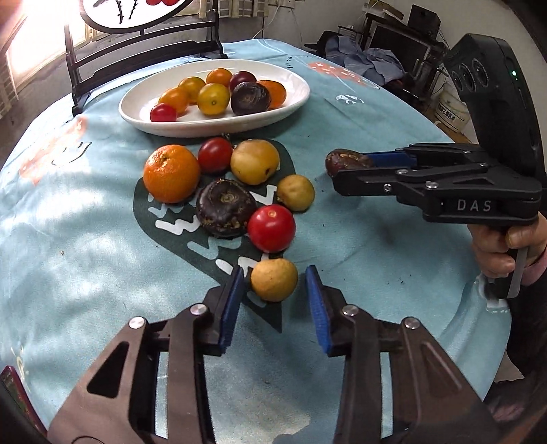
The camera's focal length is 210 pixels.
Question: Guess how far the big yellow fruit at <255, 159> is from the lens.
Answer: Somewhere near 15.3 cm.

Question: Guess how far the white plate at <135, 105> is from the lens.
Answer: Somewhere near 20.8 cm.

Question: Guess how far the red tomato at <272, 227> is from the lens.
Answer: Somewhere near 12.3 cm.

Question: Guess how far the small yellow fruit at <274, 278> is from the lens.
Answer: Somewhere near 11.0 cm.

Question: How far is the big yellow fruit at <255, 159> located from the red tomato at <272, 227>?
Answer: 5.9 cm

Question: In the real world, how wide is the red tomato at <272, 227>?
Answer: I'd estimate 2.9 cm.

